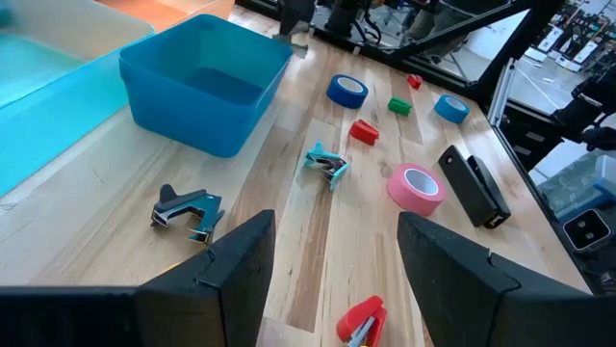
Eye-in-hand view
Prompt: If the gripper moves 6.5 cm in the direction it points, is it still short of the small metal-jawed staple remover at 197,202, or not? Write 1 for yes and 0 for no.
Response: 1

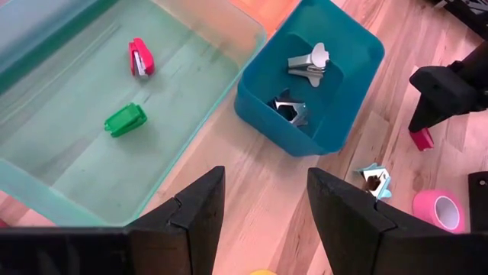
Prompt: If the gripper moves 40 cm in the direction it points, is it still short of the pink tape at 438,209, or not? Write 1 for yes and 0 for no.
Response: 0

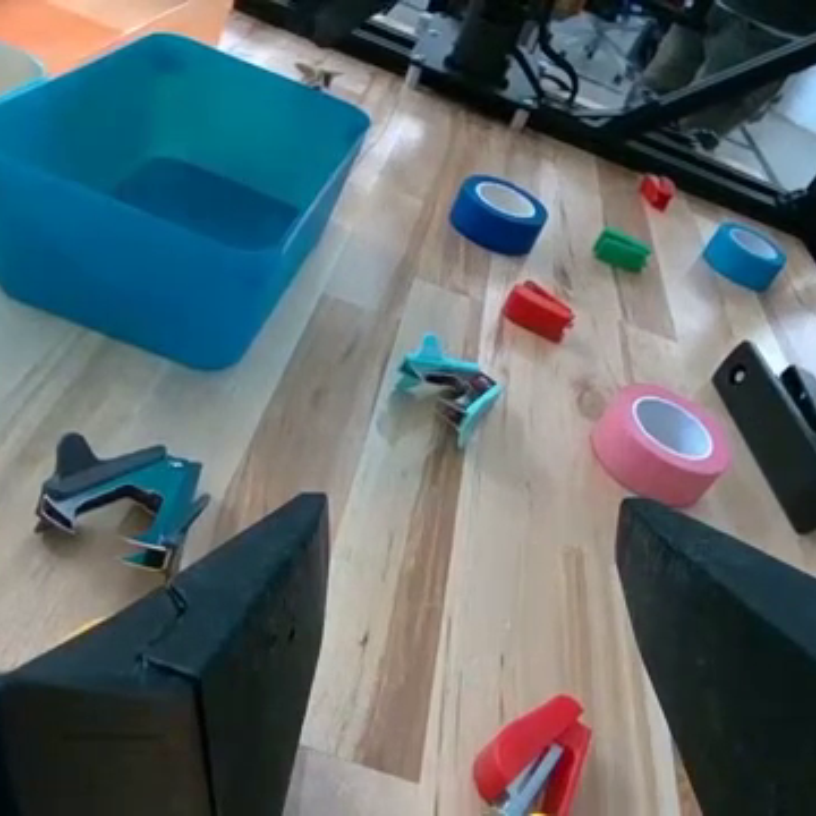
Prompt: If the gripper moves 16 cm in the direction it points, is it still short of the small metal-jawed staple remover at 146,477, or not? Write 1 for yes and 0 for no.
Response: 0

